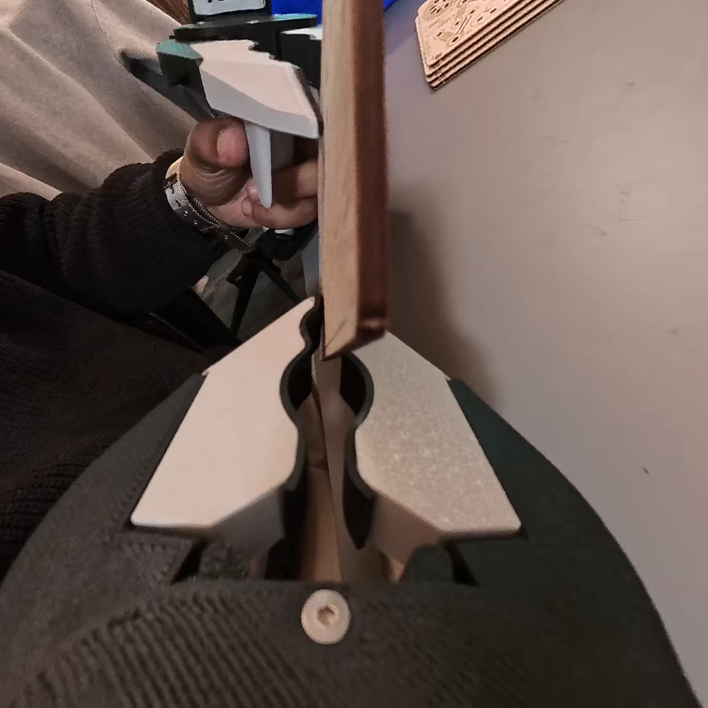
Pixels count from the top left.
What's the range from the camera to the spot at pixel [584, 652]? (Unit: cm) 5.4 cm
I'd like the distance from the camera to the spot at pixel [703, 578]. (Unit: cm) 10.6 cm
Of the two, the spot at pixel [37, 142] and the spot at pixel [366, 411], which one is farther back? the spot at pixel [37, 142]
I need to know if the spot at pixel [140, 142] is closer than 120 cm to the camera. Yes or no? yes
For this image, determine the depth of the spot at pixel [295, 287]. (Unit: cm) 155.4 cm
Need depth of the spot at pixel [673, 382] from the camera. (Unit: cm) 12.5 cm
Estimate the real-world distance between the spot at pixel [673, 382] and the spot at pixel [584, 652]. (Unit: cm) 10.0 cm
